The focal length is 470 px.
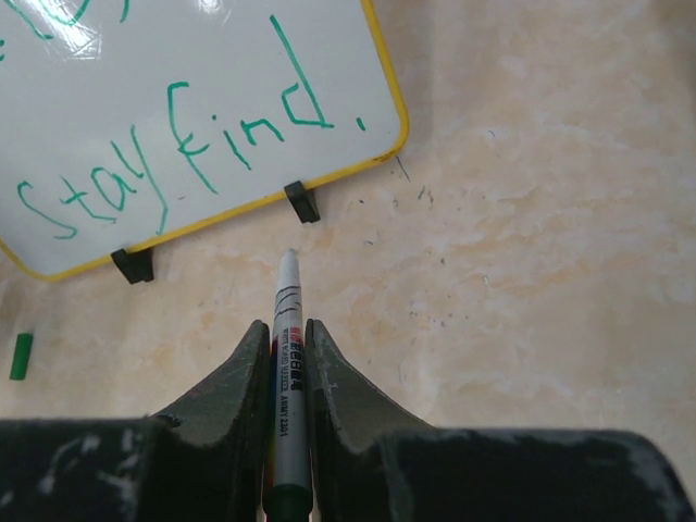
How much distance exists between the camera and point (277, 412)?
0.346 feet

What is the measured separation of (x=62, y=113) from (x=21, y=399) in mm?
257

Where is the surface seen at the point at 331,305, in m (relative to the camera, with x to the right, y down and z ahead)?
(-0.013, 0.032, 0.339)

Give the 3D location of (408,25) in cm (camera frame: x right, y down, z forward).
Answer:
(4.9, -19.5, 39.6)

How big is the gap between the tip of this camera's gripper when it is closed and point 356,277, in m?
0.194

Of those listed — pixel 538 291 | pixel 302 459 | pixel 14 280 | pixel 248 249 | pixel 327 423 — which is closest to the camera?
pixel 327 423

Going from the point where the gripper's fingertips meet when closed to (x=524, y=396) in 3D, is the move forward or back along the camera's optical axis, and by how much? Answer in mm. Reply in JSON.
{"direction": "forward", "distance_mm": 141}

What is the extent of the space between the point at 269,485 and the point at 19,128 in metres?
0.343

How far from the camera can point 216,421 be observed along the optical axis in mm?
70

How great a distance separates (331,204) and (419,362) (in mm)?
135

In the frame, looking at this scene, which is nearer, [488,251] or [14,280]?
[488,251]

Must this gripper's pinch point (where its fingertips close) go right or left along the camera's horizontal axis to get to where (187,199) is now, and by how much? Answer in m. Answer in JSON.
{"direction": "left", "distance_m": 0.103}

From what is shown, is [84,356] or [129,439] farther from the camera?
[84,356]

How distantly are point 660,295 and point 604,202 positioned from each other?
0.212 feet

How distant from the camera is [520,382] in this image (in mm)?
292

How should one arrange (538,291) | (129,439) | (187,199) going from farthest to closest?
(187,199) > (538,291) > (129,439)

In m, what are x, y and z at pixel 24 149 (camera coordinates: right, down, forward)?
(-0.238, -0.082, 0.323)

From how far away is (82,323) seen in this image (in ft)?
1.297

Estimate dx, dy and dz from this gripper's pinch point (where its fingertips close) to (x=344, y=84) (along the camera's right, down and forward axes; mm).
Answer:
(15, -134, 152)

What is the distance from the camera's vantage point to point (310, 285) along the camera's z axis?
1.142 feet

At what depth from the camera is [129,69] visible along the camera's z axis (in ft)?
0.963

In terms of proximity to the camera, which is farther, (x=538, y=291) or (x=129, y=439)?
(x=538, y=291)

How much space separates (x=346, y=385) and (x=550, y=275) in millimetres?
249

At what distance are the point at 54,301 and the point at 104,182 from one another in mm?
152

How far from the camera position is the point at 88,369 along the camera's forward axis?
1.241 feet

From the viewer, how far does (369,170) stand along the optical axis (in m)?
0.363

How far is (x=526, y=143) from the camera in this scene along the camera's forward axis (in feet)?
1.107
